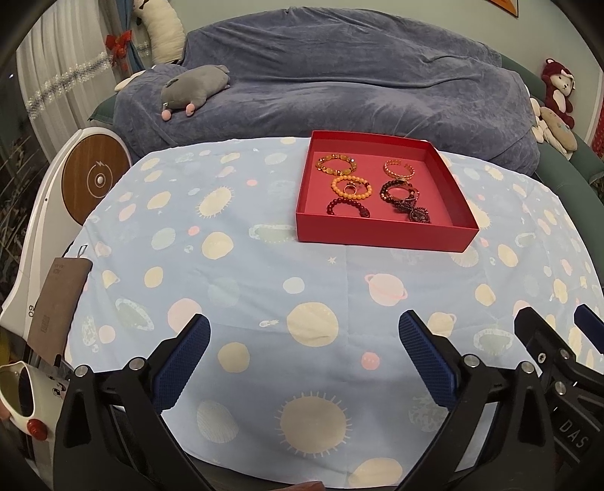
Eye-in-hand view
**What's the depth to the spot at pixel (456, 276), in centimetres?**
25.2 cm.

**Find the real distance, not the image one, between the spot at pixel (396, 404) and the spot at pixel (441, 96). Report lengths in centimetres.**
132.8 cm.

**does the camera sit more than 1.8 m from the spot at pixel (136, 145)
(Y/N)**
N.

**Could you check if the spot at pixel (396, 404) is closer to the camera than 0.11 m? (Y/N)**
N.

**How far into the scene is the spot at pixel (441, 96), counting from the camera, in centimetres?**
86.9 cm.

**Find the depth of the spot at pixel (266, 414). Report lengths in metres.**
0.173 m.

